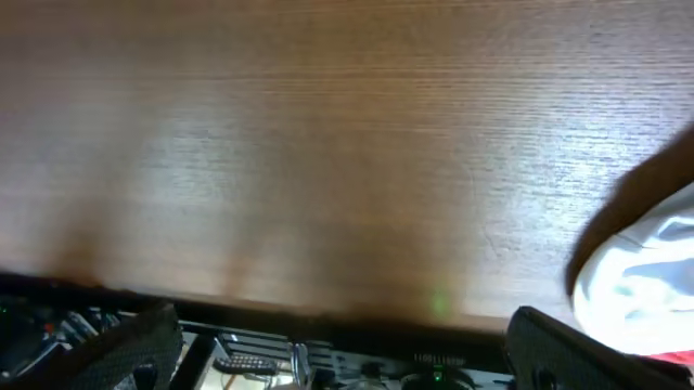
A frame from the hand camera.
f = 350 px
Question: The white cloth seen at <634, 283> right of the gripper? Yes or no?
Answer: yes

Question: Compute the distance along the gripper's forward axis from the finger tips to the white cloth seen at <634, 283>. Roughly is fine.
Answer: 10 centimeters

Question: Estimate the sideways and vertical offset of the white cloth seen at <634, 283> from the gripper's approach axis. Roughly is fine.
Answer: right 17 centimeters, down 7 centimeters

